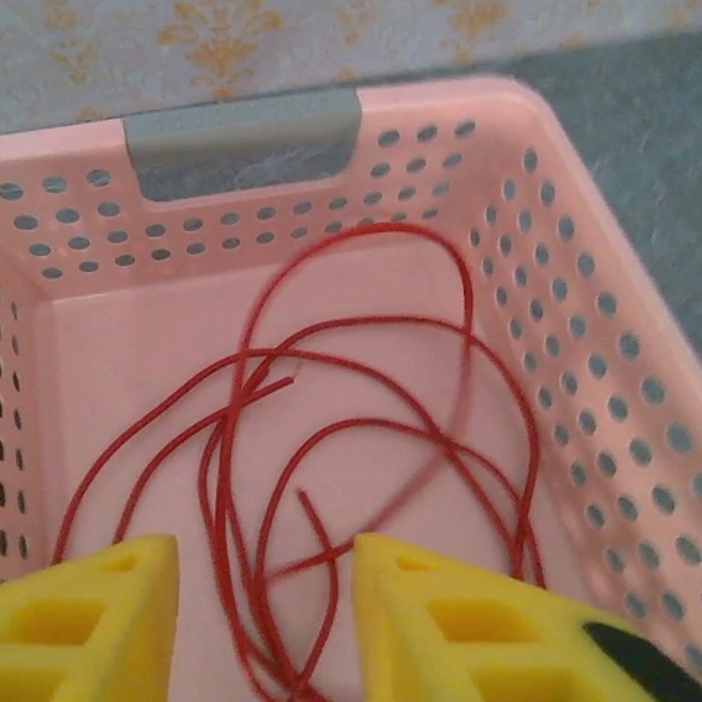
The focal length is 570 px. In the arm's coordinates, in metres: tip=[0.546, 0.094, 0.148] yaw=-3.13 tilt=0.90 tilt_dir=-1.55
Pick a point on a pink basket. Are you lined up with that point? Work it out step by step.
Pink basket: at (85, 242)
Spot straight below the gripper: (268, 591)
Offset right in the picture ≈ -0.071 m
Offset up in the picture ≈ 0.123 m
Picture right, in the arm's axes = (cos(yaw), sin(yaw)) = (cos(-3.13), sin(-3.13)) = (-1.000, -0.012)
Picture up, in the arm's axes = (-sin(yaw), cos(yaw)) = (0.012, -1.000)
Move = offset right × picture right + offset up × picture up = -0.071 × (-1.000, -0.012) + 0.123 × (0.012, -1.000) = (0.072, -0.122) m
New position = tip + move = (0.546, 0.094) + (0.072, -0.122) = (0.618, -0.028) m
Distance to move = √(0.072² + (-0.122)²) = 0.142 m
Lined up (within 0.02 m)? 0.142 ≥ 0.02, so no
